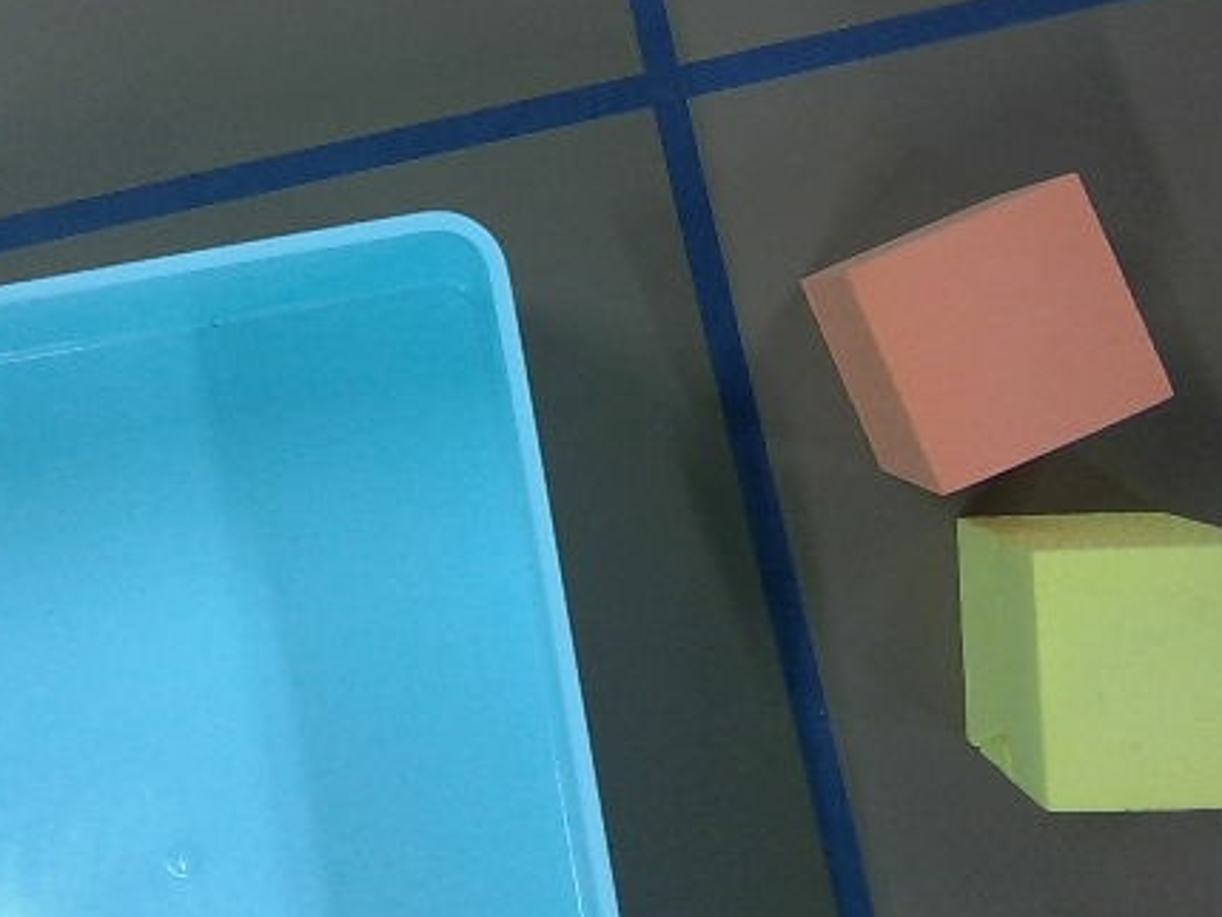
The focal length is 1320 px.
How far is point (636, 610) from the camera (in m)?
0.38
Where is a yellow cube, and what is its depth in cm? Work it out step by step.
Pixel: (1120, 659)
Edges: (1119, 514), (1129, 810)
Size in the image = sqrt((1129 - 1119)**2 + (810 - 514)**2) = 296 px
Actual size ~ 7.6 cm
Distance = focal length * actual size / size in the image = 1320 * 7.6 / 296 = 33.9 cm
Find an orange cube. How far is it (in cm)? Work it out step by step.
Pixel: (984, 334)
Edges: (849, 399), (1123, 280)
Size in the image = sqrt((1123 - 849)**2 + (399 - 280)**2) = 299 px
Actual size ~ 7.8 cm
Distance = focal length * actual size / size in the image = 1320 * 7.8 / 299 = 34.4 cm
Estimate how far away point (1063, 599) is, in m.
0.33
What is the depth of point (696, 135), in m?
0.39
